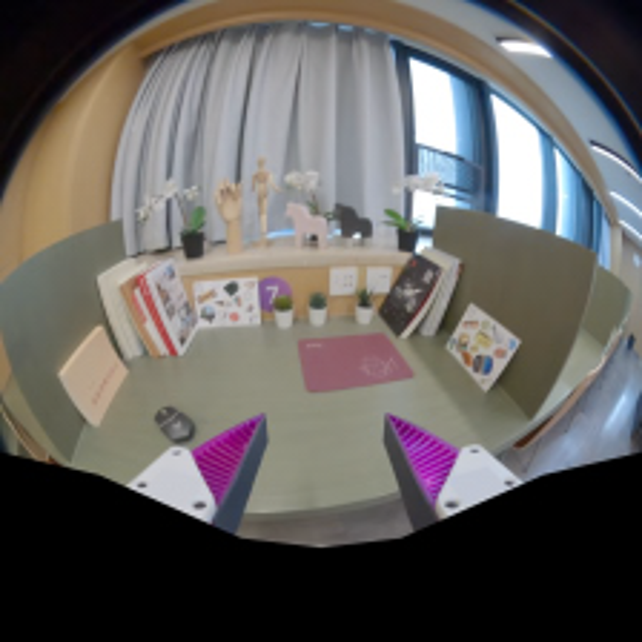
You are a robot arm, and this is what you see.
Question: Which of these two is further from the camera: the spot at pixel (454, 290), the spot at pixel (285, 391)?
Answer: spot at pixel (454, 290)

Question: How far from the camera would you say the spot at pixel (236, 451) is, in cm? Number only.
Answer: 10.9

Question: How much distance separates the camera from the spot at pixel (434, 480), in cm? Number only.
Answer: 7.8

